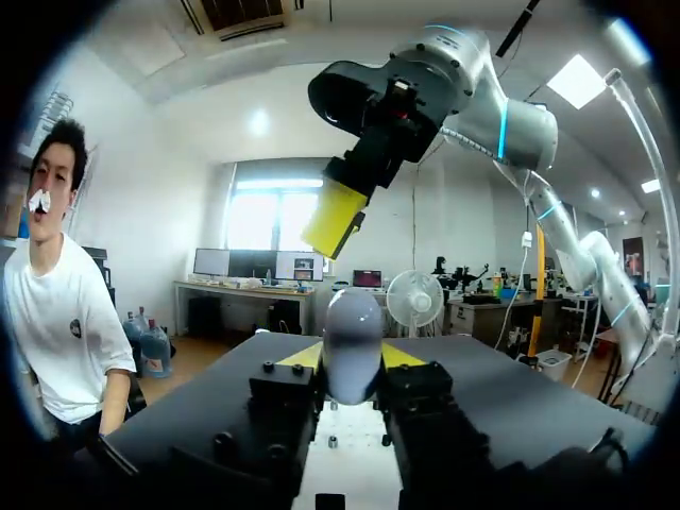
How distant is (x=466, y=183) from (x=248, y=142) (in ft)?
10.323

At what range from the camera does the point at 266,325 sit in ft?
8.871

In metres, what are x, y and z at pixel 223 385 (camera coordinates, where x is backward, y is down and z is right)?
(-0.290, 0.212, -0.213)

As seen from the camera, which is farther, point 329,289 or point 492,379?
point 329,289

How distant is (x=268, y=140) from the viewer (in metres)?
2.448

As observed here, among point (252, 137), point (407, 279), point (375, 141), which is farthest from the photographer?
point (252, 137)

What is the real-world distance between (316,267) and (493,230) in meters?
2.589

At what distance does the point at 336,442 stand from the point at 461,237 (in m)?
3.128

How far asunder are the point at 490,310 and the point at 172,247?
3293 millimetres

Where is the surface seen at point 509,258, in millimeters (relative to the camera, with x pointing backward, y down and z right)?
(-2759, -16, 2412)

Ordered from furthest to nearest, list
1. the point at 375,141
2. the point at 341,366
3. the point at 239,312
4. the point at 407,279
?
the point at 239,312 > the point at 407,279 > the point at 375,141 > the point at 341,366

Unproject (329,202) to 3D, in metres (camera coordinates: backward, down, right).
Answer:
(-0.114, -0.030, -0.010)

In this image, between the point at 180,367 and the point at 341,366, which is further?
the point at 180,367

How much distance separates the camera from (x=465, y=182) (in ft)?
9.481

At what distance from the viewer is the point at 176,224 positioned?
2.161 metres

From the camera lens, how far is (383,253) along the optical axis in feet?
9.368

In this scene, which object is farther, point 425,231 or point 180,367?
point 425,231

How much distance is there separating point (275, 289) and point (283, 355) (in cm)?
183.0

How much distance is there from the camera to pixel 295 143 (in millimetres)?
2573

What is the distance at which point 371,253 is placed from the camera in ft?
9.381

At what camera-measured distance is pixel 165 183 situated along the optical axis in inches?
72.78

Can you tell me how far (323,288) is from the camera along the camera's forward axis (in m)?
2.692

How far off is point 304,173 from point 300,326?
2.063m
